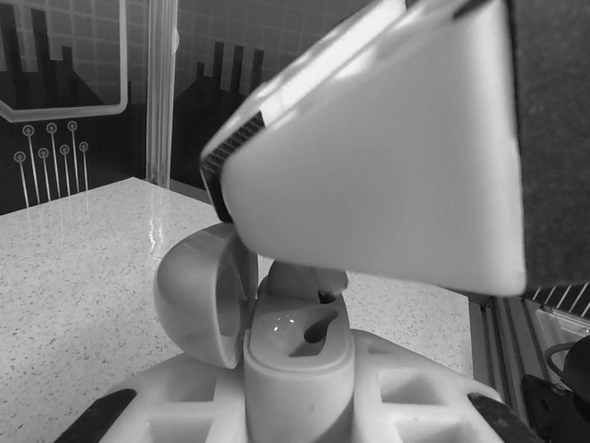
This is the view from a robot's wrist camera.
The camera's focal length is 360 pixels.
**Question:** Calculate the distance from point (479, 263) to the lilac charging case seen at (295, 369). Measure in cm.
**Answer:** 3.6

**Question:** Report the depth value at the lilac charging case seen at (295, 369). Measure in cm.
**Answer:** 6.3

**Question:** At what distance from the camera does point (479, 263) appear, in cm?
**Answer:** 4.5

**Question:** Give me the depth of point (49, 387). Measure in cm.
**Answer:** 31.6

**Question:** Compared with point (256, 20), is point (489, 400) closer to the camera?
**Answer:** yes

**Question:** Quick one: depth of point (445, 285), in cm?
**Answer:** 4.7

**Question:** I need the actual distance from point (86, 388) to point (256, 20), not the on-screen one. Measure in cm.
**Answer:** 61.4

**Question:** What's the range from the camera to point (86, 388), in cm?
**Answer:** 32.2

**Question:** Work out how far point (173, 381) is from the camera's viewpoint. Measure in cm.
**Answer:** 7.0

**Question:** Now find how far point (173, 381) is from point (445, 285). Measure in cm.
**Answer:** 5.4

